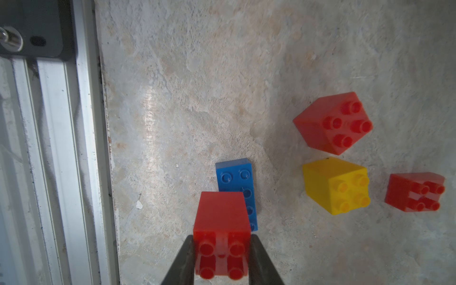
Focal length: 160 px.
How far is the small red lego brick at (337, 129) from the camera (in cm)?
13.2
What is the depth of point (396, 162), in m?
0.170
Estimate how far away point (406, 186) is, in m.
0.159
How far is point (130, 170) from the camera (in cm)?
15.6
